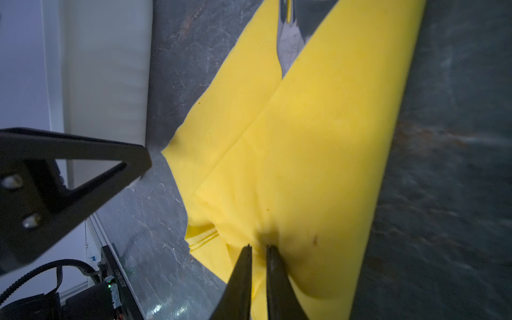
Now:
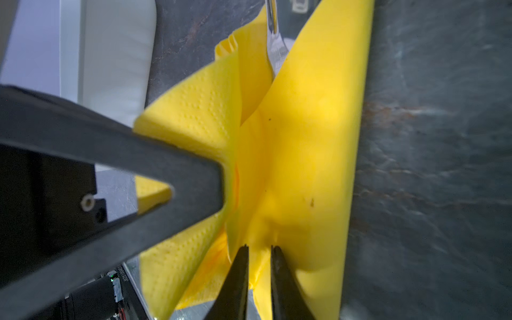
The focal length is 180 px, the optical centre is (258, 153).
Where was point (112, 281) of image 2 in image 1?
[109, 287]
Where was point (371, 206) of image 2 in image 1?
[402, 248]
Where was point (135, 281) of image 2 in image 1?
[133, 287]
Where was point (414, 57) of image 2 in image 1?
[469, 67]
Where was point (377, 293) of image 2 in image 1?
out of view
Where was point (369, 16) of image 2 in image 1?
[408, 12]
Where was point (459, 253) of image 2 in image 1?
out of view
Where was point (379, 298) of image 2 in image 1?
out of view
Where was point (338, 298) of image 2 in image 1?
out of view
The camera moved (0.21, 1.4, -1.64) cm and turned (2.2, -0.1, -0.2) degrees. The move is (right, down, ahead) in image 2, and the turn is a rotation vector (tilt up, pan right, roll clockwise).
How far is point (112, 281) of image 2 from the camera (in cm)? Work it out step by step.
In image 1: (109, 287)
Lens distortion: small, but non-square pixels can throw off triangulation
Depth ≈ 31.5 cm
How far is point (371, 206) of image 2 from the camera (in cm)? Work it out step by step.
In image 1: (402, 248)
Lens distortion: small, but non-square pixels can throw off triangulation
Depth ≈ 8.3 cm
